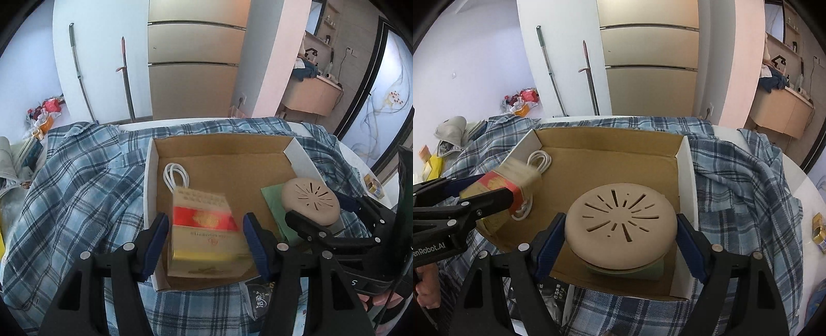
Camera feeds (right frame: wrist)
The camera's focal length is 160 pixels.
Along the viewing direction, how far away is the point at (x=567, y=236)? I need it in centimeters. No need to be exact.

9

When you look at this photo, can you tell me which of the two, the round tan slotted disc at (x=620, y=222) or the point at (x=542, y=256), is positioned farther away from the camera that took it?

round tan slotted disc at (x=620, y=222)

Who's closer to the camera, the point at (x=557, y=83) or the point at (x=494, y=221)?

point at (x=494, y=221)

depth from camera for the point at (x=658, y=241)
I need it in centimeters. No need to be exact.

9

